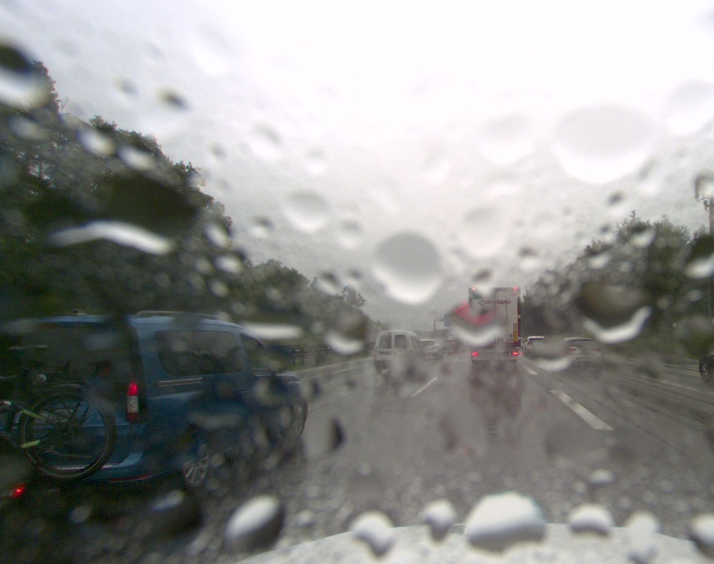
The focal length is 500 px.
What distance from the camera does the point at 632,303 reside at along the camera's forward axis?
2052 inches

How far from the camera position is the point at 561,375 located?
18.4 metres

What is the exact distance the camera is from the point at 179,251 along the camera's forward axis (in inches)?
2632

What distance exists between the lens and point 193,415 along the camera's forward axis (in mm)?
5185

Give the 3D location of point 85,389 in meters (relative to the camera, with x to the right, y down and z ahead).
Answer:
(-1.87, 0.80, 4.19)

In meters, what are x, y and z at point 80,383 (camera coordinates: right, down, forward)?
(-1.93, 0.76, 4.27)

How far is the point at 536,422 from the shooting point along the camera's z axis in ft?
74.5

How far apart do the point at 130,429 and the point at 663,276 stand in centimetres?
6176

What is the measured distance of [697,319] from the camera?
1821 inches

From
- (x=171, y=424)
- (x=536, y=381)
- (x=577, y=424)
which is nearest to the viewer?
(x=171, y=424)

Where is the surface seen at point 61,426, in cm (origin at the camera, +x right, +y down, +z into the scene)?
(-202, 105, 417)

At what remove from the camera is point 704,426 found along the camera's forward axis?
692 cm

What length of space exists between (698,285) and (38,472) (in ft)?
235

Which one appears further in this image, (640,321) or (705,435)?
(640,321)

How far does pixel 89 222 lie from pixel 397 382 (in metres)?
50.9

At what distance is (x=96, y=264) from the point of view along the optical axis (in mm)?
64564

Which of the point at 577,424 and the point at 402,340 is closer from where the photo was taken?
the point at 577,424

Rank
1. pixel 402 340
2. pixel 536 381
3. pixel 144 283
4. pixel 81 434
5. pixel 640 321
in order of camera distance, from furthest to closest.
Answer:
pixel 144 283
pixel 640 321
pixel 536 381
pixel 402 340
pixel 81 434

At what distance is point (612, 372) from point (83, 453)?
58.4 ft

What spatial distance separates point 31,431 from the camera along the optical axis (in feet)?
13.6

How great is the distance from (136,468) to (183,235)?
2635 inches

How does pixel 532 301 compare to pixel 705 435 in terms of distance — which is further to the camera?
pixel 532 301

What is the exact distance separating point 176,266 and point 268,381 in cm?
7799
